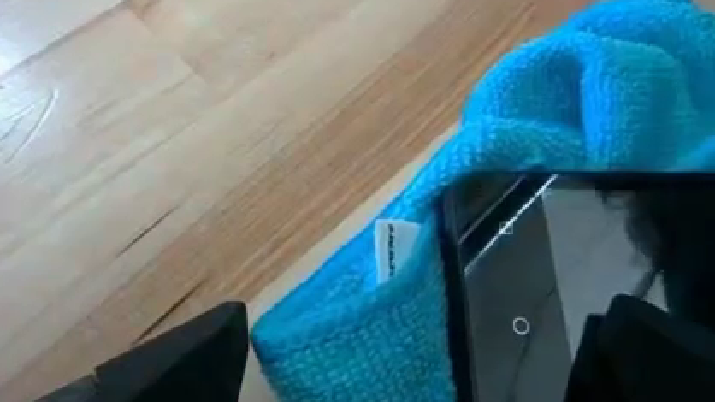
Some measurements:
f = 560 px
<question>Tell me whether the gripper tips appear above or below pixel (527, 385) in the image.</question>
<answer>The gripper tips appear above pixel (527, 385) in the image.</answer>
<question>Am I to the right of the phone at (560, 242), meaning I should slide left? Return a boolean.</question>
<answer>False</answer>
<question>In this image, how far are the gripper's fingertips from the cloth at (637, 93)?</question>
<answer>From the fingertips, the distance to the cloth at (637, 93) comes to 76 millimeters.</answer>
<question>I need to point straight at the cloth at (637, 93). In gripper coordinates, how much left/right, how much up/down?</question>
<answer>The in-plane displacement from the gripper axis to the cloth at (637, 93) amounts to 51 millimeters to the right and 41 millimeters up.</answer>
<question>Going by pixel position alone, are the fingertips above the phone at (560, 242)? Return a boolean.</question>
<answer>False.</answer>
